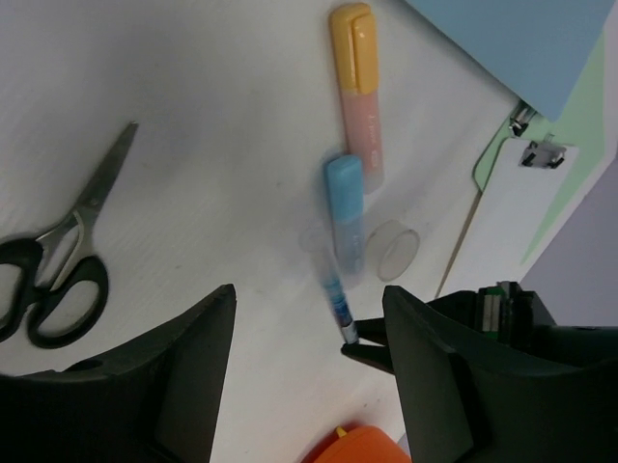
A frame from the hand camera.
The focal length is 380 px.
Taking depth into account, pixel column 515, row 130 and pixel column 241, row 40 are 30.4 centimeters apart.
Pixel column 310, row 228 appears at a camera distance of 26.4 centimeters.
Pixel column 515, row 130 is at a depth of 37.2 centimeters.
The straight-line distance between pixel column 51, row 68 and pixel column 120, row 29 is 3.0 centimeters.
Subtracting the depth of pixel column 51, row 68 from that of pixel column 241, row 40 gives 3.8 centimeters.
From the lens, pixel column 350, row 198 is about 25.0 centimeters away.
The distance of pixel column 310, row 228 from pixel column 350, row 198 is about 3.5 centimeters.
